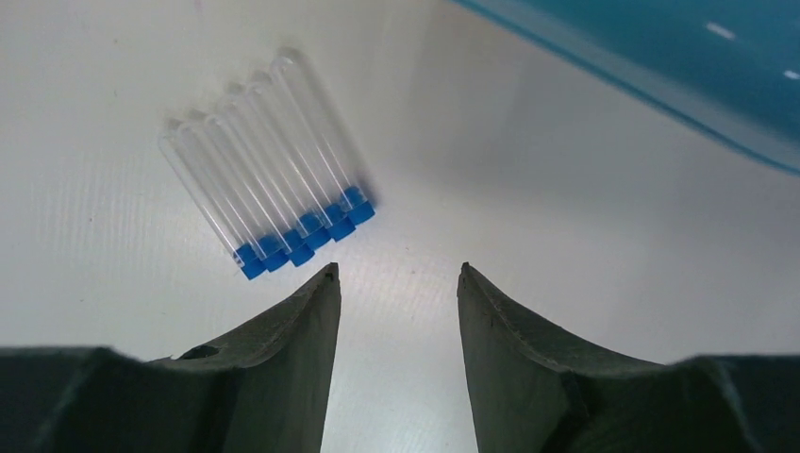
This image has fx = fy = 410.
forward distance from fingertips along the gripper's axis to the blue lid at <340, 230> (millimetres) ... 46
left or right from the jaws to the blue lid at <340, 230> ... left
